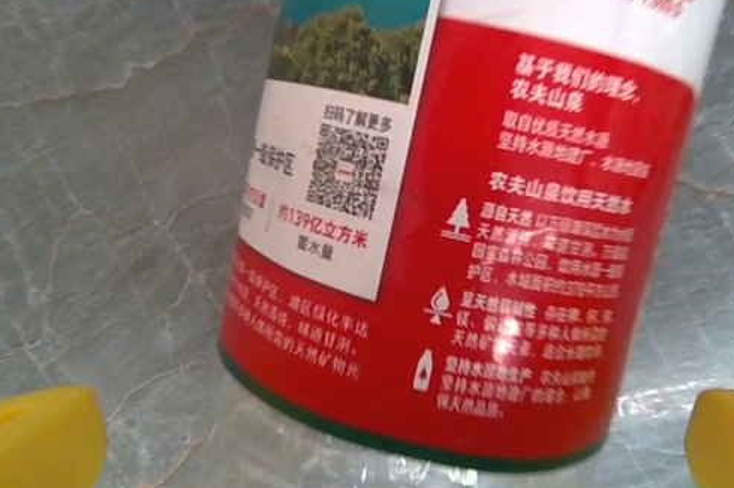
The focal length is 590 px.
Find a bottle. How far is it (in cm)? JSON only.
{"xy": [495, 32], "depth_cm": 6.7}
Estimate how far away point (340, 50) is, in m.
0.074
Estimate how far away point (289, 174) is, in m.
0.079
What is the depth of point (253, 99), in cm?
13.0
